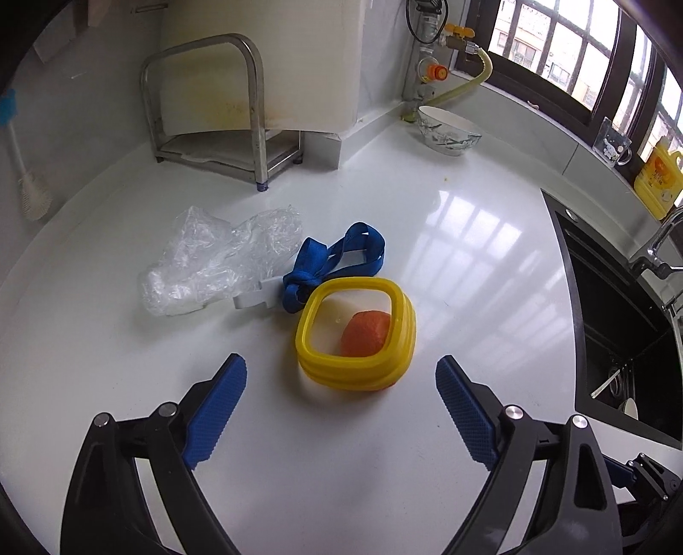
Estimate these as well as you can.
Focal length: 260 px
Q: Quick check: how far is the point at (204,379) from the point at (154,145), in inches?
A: around 13.4 in
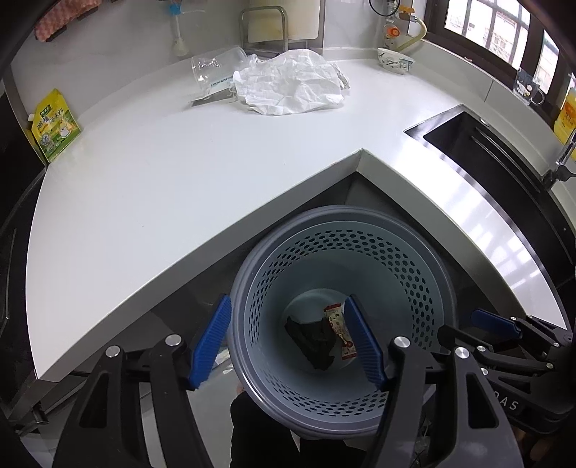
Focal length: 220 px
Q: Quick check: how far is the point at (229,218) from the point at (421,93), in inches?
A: around 21.1 in
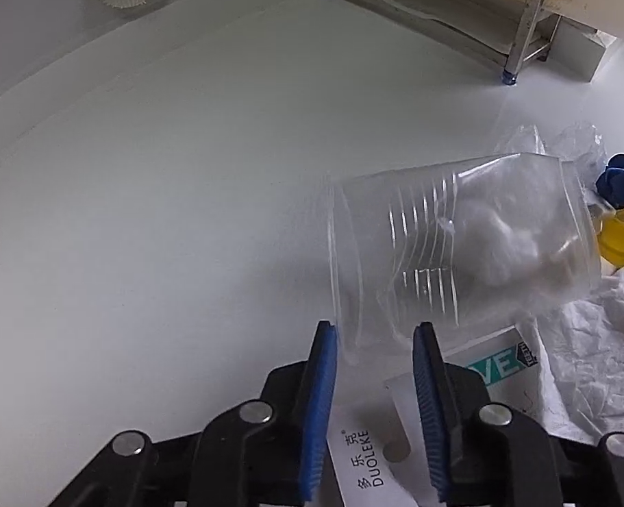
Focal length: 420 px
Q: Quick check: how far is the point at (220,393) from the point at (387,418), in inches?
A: around 2.6 in
